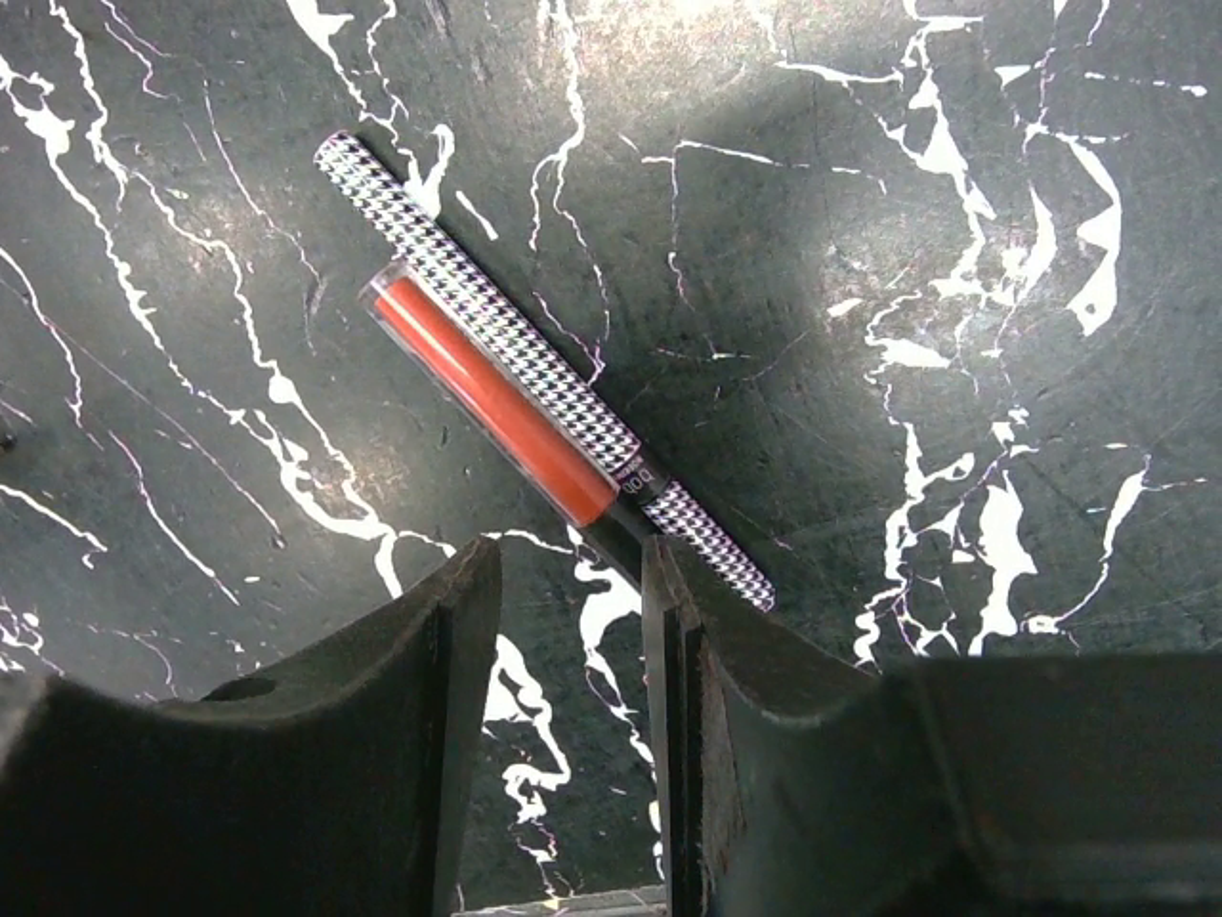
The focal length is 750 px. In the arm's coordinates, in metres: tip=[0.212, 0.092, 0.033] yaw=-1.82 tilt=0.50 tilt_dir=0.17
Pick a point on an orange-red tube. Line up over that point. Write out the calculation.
Orange-red tube: pixel (491, 396)
Where the gripper would land: (585, 521)
Offset right in the picture ≈ -0.020 m
Offset up in the picture ≈ 0.027 m
Picture right, in the arm's axes = (cos(yaw), sin(yaw)) = (cos(-1.82), sin(-1.82)) = (-0.247, -0.969)
Picture up, in the arm's axes = (-sin(yaw), cos(yaw)) = (0.969, -0.247)
Move = offset right × picture right + offset up × picture up = -0.020 × (-0.247, -0.969) + 0.027 × (0.969, -0.247) = (0.031, 0.013) m
Target = tip + move = (0.212, 0.092) + (0.031, 0.013) = (0.243, 0.105) m
Length of the move = √(0.031² + 0.013²) = 0.034 m
Lined up before moving (within 0.02 m)? 0.034 ≥ 0.02, so no
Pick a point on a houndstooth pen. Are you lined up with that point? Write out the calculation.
Houndstooth pen: pixel (550, 379)
Where the gripper would land: (585, 521)
Offset right in the picture ≈ -0.008 m
Offset up in the picture ≈ 0.030 m
Picture right, in the arm's axes = (cos(yaw), sin(yaw)) = (cos(-1.82), sin(-1.82)) = (-0.247, -0.969)
Picture up, in the arm's axes = (-sin(yaw), cos(yaw)) = (0.969, -0.247)
Move = offset right × picture right + offset up × picture up = -0.008 × (-0.247, -0.969) + 0.030 × (0.969, -0.247) = (0.031, 0.000) m
Target = tip + move = (0.212, 0.092) + (0.031, 0.000) = (0.243, 0.092) m
Length of the move = √(0.031² + 0.000²) = 0.031 m
Lined up (within 0.02 m)? 0.031 ≥ 0.02, so no
